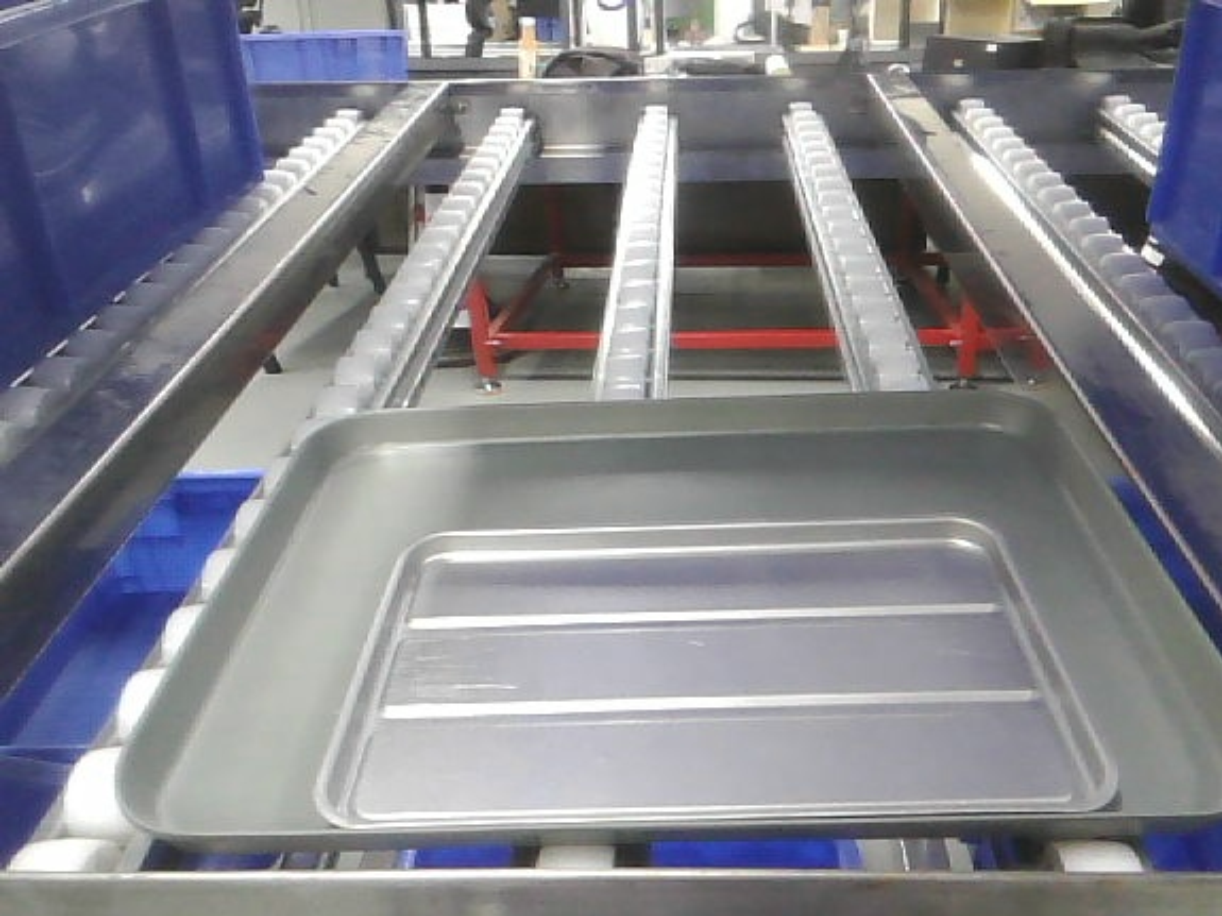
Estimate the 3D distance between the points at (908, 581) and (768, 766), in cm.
10.8
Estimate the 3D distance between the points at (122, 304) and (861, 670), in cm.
53.4
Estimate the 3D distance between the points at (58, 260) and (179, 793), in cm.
38.8
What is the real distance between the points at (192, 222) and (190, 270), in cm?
5.3
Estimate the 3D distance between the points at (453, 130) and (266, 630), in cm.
86.0
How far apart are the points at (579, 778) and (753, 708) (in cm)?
6.3
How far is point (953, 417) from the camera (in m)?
0.50
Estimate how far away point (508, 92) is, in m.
1.10
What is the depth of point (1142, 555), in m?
0.39
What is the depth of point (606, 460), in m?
0.49
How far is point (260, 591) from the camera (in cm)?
40.3
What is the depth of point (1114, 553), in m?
0.41
